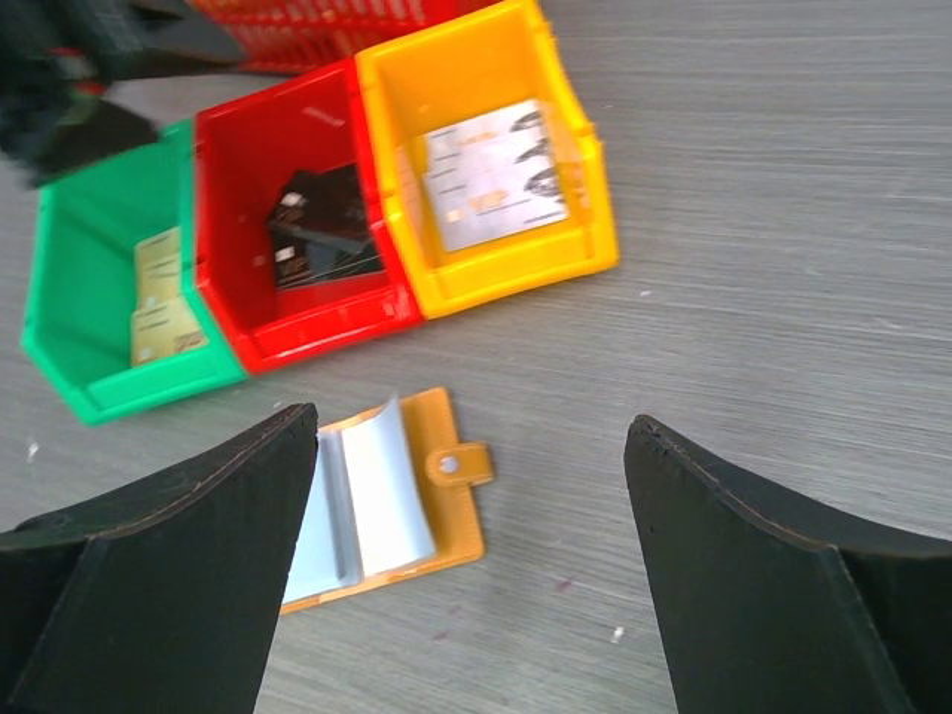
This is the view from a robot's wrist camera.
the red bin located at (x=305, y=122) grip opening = 11.4 cm.
